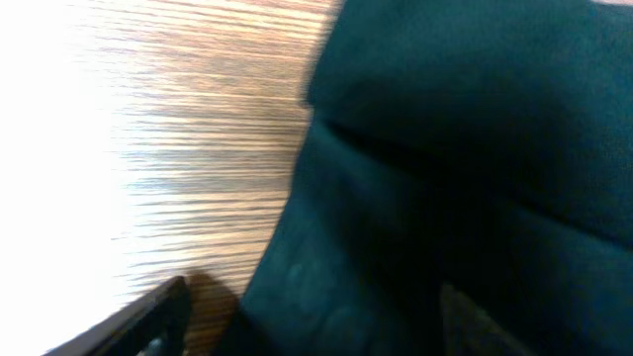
Need depth of the point at column 95, row 233 from the camera.
A. 9.5 centimetres
B. 6.2 centimetres
A.
Between the point at column 36, row 174 and the point at column 244, row 50, what's the distance?
A. 11.5 centimetres
B. 7.3 centimetres
B.
For this image, determine the depth of the point at column 377, row 270.
A. 10.9 centimetres
B. 18.6 centimetres
A.
